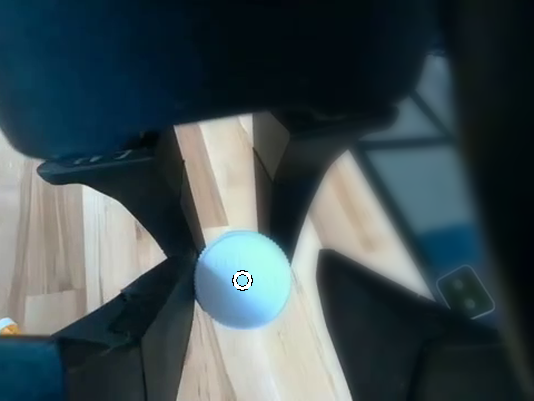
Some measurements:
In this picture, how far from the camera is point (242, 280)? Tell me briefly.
Approximately 0.096 metres.
